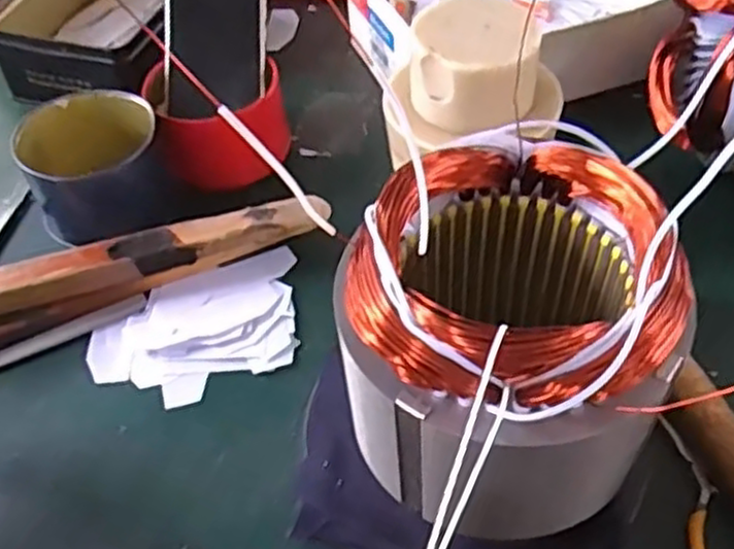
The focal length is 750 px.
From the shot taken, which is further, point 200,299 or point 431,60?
point 200,299

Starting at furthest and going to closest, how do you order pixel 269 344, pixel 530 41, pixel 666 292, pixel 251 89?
pixel 251 89 → pixel 269 344 → pixel 530 41 → pixel 666 292

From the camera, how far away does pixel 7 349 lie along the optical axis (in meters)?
0.502

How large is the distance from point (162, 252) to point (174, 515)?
7.12 inches

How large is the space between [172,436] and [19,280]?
152 millimetres

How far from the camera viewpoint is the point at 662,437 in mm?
426

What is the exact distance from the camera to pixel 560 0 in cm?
66.8

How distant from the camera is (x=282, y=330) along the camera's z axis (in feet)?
1.662

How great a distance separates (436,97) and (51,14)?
1.539ft

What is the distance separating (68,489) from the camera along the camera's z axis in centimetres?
44.7

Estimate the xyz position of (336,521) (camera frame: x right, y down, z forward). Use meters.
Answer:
(-0.016, 0.129, 0.387)

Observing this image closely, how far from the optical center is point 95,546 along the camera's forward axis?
16.67 inches

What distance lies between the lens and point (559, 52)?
0.623 metres

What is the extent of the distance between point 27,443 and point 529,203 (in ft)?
1.098

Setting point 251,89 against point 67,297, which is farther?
point 251,89

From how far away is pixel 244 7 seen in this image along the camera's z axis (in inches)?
24.03

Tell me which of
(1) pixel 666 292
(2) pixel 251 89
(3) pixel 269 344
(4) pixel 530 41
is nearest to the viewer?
(1) pixel 666 292

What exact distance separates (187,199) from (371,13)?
9.12 inches

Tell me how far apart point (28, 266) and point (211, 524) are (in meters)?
0.223

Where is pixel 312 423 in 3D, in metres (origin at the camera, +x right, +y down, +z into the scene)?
(-0.033, 0.090, 0.451)

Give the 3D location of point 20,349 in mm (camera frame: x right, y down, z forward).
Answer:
(-229, 50, 503)

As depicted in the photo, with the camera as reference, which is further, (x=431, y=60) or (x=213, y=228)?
(x=213, y=228)

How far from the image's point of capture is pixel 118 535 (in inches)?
16.79
